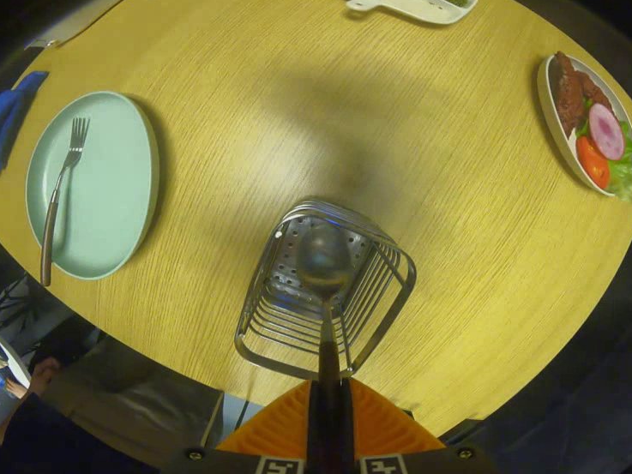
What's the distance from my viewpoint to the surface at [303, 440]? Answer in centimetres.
7.4

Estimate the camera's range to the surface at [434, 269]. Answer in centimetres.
23.7

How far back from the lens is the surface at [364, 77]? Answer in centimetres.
19.9

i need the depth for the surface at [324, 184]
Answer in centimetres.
22.3

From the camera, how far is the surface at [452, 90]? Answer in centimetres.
19.7

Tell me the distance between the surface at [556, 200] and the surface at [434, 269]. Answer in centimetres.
16.7

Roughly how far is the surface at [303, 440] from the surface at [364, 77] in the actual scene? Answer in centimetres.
27.2

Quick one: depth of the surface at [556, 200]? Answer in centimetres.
21.3

